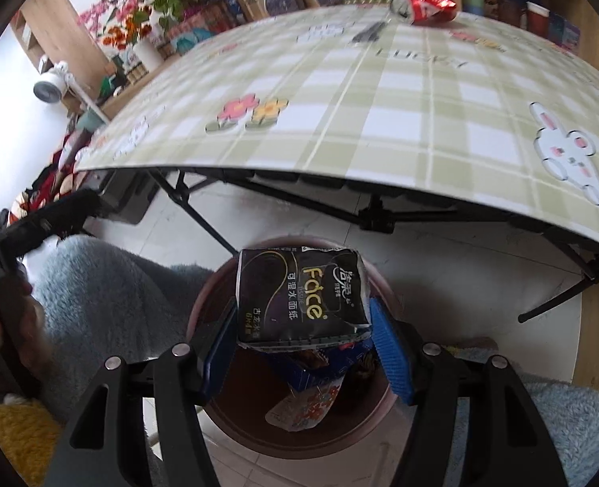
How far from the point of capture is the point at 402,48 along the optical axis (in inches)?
7.12

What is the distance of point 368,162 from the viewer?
4.79 inches

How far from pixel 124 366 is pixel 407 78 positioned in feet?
0.797

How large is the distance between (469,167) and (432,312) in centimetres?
49.4

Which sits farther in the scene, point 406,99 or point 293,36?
point 293,36

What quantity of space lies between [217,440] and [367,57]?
2.684ft

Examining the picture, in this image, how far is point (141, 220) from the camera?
996 mm

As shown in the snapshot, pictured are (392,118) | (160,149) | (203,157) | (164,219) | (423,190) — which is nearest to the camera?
(423,190)

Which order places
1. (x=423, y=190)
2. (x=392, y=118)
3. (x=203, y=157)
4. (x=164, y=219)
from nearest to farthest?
(x=423, y=190) → (x=392, y=118) → (x=203, y=157) → (x=164, y=219)

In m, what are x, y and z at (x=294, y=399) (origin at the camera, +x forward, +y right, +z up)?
(0.304, -0.009, -0.225)

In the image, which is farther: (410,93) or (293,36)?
(293,36)

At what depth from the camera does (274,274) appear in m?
0.121

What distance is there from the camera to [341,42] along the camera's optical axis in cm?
21.8

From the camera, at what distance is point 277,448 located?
0.192 metres

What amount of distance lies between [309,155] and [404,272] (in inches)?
20.02

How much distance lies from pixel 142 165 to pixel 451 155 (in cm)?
26.7

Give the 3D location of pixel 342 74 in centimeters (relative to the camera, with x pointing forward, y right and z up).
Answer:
(17.5, 3.6, 14.7)

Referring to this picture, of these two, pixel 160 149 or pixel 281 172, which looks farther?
pixel 160 149

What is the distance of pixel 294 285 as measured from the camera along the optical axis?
0.387 feet

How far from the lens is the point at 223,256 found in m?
0.749

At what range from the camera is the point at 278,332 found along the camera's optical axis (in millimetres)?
107

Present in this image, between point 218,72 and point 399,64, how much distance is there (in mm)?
250

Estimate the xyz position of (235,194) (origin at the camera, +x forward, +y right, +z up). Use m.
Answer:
(0.861, -0.234, 0.177)
